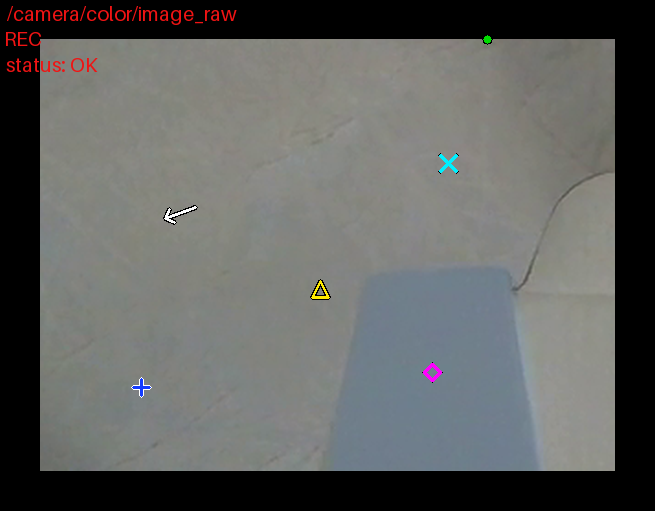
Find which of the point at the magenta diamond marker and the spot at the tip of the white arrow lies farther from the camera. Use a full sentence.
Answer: Of the two, the point at the magenta diamond marker and the spot at the tip of the white arrow, the farther is the spot at the tip of the white arrow.
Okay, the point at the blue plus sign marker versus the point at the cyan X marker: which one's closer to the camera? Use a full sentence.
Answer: When the point at the blue plus sign marker and the point at the cyan X marker are compared by distance to the camera, the closer is the point at the blue plus sign marker.
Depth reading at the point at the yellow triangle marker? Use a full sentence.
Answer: The distance between the lens and the point at the yellow triangle marker is 23 centimetres.
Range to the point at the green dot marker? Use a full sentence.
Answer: The point at the green dot marker has a depth from the camera of 25 centimetres.
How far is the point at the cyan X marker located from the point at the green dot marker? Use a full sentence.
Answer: The distance of the point at the cyan X marker from the point at the green dot marker is about 5 centimetres.
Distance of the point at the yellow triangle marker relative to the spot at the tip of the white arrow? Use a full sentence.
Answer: Between the spot at the tip of the white arrow and the point at the yellow triangle marker, the distance is 5 centimetres.
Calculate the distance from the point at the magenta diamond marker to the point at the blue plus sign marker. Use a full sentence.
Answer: Measured point to point, the point at the magenta diamond marker and the point at the blue plus sign marker are 12 centimetres apart.
